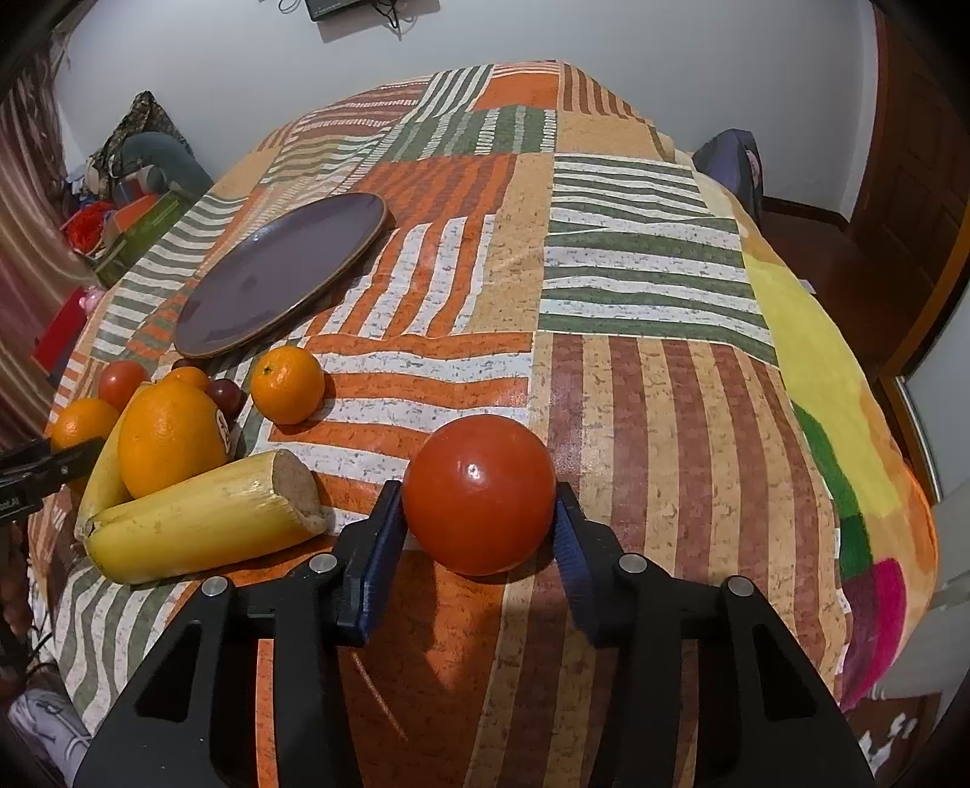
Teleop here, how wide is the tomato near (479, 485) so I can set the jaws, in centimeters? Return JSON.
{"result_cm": 4.1}

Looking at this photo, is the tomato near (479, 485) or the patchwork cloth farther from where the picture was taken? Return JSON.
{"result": "patchwork cloth"}

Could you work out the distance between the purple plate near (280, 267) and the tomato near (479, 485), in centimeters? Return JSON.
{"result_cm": 26.2}

